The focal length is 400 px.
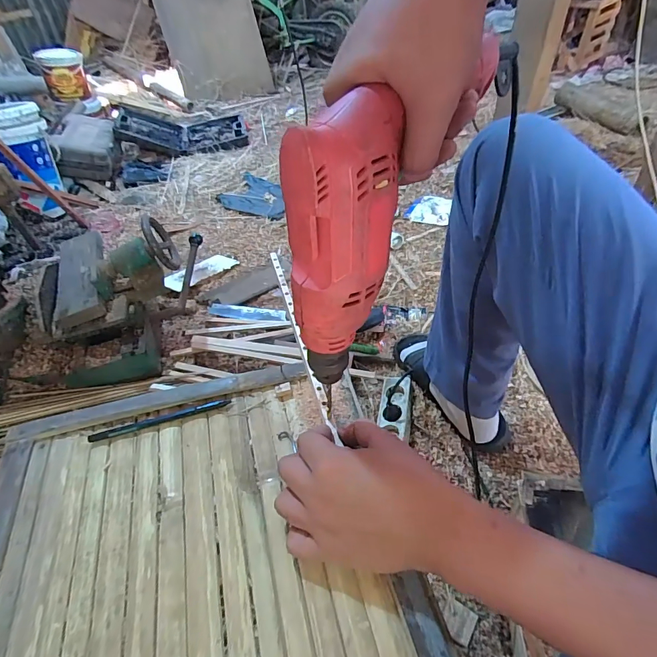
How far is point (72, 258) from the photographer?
0.866 meters

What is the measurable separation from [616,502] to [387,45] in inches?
16.60

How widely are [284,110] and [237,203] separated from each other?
99.7 centimetres

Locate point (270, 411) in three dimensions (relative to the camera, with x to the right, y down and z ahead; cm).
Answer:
(-5.9, 8.4, 40.5)

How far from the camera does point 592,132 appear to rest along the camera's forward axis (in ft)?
4.529

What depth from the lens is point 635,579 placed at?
0.228 m

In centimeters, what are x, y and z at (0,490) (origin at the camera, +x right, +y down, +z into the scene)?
(-28.6, 14.2, 34.9)

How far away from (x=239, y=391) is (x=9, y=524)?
0.711 ft

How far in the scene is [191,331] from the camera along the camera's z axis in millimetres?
947

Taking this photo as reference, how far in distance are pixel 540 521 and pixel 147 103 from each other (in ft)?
8.124

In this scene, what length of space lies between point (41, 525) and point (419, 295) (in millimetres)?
882

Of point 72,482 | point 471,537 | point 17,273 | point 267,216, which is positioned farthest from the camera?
point 267,216

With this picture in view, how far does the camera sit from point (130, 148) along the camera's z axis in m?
1.839

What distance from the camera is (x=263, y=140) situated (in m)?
1.882

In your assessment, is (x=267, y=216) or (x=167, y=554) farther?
(x=267, y=216)

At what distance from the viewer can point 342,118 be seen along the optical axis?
0.667ft

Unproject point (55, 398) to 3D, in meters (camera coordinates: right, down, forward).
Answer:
(-0.532, 0.136, 0.780)

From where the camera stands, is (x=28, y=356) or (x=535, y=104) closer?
(x=28, y=356)

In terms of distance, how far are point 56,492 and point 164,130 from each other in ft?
6.422

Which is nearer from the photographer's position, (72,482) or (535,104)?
(72,482)

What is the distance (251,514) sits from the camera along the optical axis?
1.097 feet

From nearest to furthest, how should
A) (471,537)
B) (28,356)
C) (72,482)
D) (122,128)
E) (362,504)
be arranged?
(471,537), (362,504), (72,482), (28,356), (122,128)

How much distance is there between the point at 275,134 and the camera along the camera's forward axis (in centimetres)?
190.3
